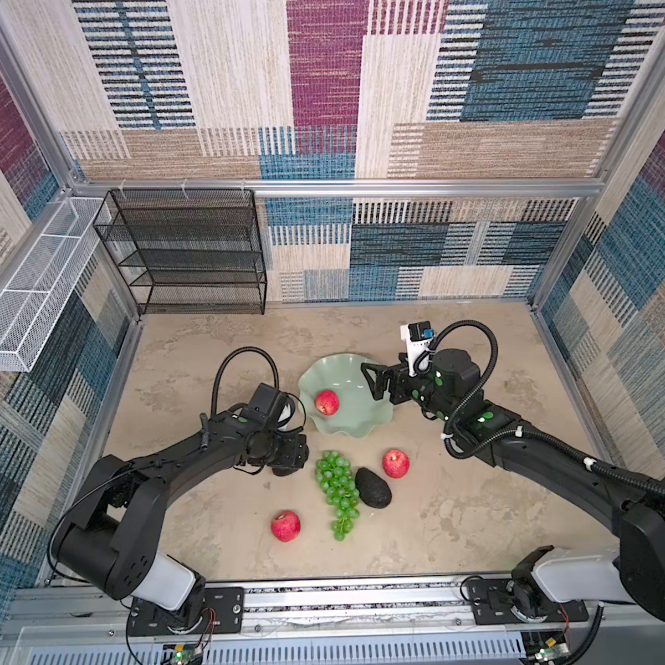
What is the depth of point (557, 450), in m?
0.535
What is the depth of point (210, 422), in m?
0.639
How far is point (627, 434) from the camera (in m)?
0.924
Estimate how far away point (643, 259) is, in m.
0.860
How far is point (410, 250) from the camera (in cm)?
114.4
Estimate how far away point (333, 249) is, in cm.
113.2
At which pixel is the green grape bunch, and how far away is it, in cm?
(334, 476), 86.8 cm
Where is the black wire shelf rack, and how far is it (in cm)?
(179, 251), 112.5 cm
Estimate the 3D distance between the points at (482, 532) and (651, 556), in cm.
44.8
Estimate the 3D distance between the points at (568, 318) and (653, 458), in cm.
41.5
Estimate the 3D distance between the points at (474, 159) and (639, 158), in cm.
32.3
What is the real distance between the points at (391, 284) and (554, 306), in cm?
46.3
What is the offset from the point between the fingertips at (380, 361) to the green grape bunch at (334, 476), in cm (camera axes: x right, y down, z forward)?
-9.0, 23.9, 3.8
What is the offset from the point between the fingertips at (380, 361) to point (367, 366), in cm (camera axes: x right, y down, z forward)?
-3.2, 0.7, -5.1
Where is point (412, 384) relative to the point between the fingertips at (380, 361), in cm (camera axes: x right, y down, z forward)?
4.0, 3.8, -10.0
